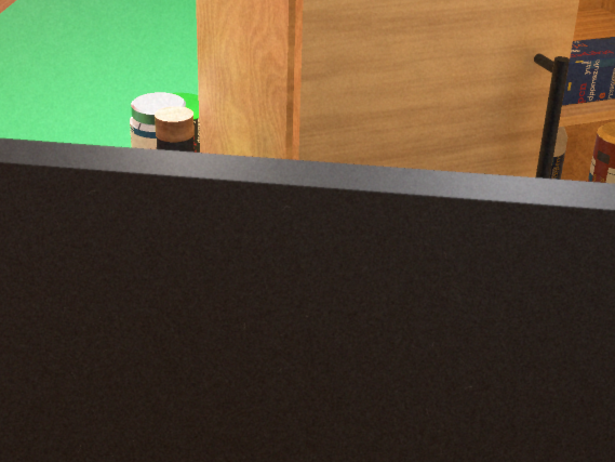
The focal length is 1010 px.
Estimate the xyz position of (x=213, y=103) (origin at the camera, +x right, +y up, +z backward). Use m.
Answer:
(-0.088, 0.119, -0.941)

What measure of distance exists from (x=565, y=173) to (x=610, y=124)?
0.21 m

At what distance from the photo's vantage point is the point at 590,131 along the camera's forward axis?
45.89 inches

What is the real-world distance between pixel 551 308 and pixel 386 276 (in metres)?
0.06

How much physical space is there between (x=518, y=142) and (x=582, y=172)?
400 millimetres

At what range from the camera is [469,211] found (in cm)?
34.7

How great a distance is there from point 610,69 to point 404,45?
0.22 meters

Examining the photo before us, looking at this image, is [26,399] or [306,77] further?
[306,77]

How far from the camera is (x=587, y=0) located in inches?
43.44

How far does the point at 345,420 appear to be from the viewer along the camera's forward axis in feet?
1.31

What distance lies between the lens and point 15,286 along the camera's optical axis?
0.39 metres

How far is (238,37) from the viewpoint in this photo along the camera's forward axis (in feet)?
2.74

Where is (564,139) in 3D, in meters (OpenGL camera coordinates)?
(0.266, 0.095, -1.059)

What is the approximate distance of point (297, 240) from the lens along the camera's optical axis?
0.36 meters

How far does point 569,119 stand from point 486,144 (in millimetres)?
87

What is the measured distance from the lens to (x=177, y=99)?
1043mm

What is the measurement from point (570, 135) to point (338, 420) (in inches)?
33.82

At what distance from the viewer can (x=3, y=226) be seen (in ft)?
1.22

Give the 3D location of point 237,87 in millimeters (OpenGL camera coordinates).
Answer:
(-60, 122, -859)
